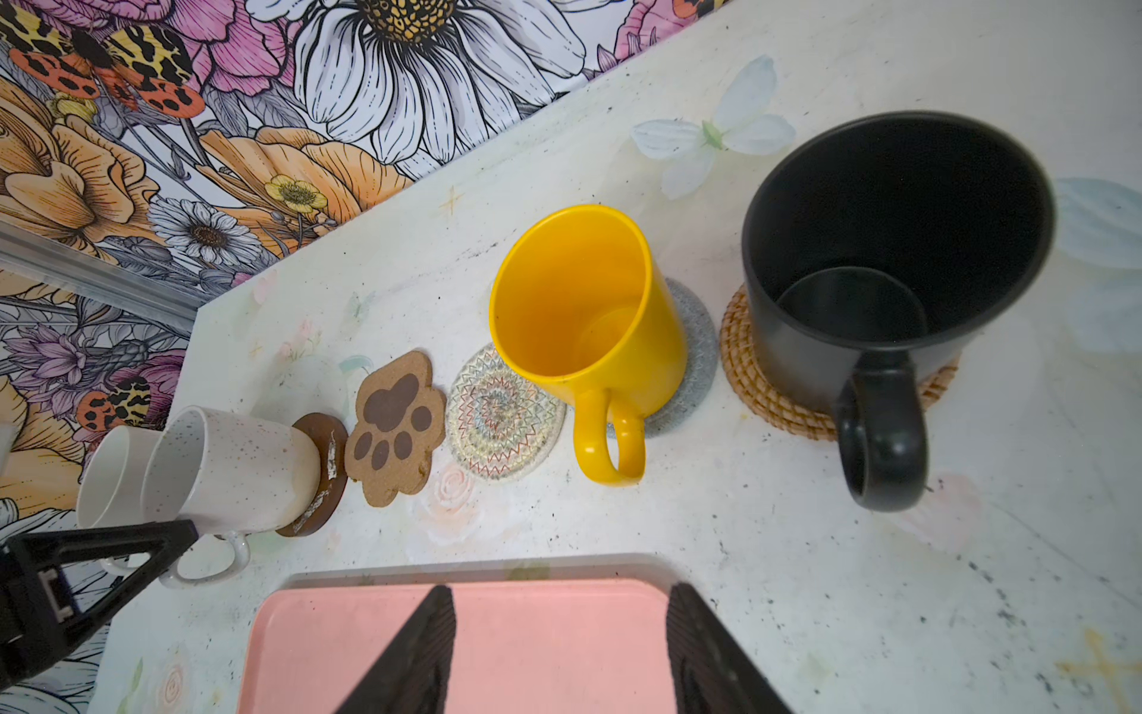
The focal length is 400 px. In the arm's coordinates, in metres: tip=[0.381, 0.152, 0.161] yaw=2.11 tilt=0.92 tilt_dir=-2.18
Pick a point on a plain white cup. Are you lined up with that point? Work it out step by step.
Plain white cup: at (232, 469)
Where the gripper would land if lowered vertically: (685, 561)
Offset right in the picture ≈ -0.304 m
Offset up in the picture ≈ 0.058 m
Picture right, in the arm's axes = (cos(yaw), sin(yaw)) = (cos(2.11), sin(2.11)) = (-0.513, 0.858)
Picture up, in the arm's axes = (-sin(yaw), cos(yaw)) = (-0.858, -0.513)
Move = offset right × picture right + offset up × picture up = -0.304 × (-0.513, 0.858) + 0.058 × (-0.858, -0.513) = (0.106, -0.291) m
Target = tip + move = (0.381, 0.152) + (0.106, -0.291) = (0.487, -0.139) m
Length of the move = √(0.106² + (-0.291)²) = 0.310 m
Lined up (within 0.02 m)? 0.310 ≥ 0.02, so no
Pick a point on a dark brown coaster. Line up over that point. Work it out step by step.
Dark brown coaster: at (319, 425)
Where the gripper would land if lowered vertically: (685, 561)
Offset right in the picture ≈ -0.334 m
Offset up in the picture ≈ 0.108 m
Picture right, in the arm's axes = (cos(yaw), sin(yaw)) = (cos(2.11), sin(2.11)) = (-0.513, 0.858)
Picture up, in the arm's axes = (-sin(yaw), cos(yaw)) = (-0.858, -0.513)
Move = offset right × picture right + offset up × picture up = -0.334 × (-0.513, 0.858) + 0.108 × (-0.858, -0.513) = (0.079, -0.342) m
Target = tip + move = (0.381, 0.152) + (0.079, -0.342) = (0.460, -0.190) m
Length of the move = √(0.079² + (-0.342)²) = 0.351 m
Lined up before the move (within 0.02 m)? 0.351 ≥ 0.02, so no
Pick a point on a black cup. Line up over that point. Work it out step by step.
Black cup: at (898, 231)
Where the gripper would land if lowered vertically: (685, 561)
Offset right in the picture ≈ 0.114 m
Offset up in the picture ≈ 0.128 m
Picture right, in the arm's axes = (cos(yaw), sin(yaw)) = (cos(2.11), sin(2.11)) = (-0.513, 0.858)
Picture up, in the arm's axes = (-sin(yaw), cos(yaw)) = (-0.858, -0.513)
Move = offset right × picture right + offset up × picture up = 0.114 × (-0.513, 0.858) + 0.128 × (-0.858, -0.513) = (-0.168, 0.032) m
Target = tip + move = (0.381, 0.152) + (-0.168, 0.032) = (0.213, 0.184) m
Length of the move = √((-0.168)² + 0.032²) = 0.171 m
Lined up before the move (within 0.02 m)? 0.171 ≥ 0.02, so no
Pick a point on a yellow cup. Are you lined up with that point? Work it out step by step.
Yellow cup: at (565, 273)
Where the gripper would land if lowered vertically: (685, 561)
Offset right in the picture ≈ -0.036 m
Offset up in the picture ≈ 0.141 m
Picture right, in the arm's axes = (cos(yaw), sin(yaw)) = (cos(2.11), sin(2.11)) = (-0.513, 0.858)
Picture up, in the arm's axes = (-sin(yaw), cos(yaw)) = (-0.858, -0.513)
Move = offset right × picture right + offset up × picture up = -0.036 × (-0.513, 0.858) + 0.141 × (-0.858, -0.513) = (-0.103, -0.103) m
Target = tip + move = (0.381, 0.152) + (-0.103, -0.103) = (0.278, 0.049) m
Length of the move = √((-0.103)² + (-0.103)²) = 0.146 m
Lined up (within 0.02 m)? 0.146 ≥ 0.02, so no
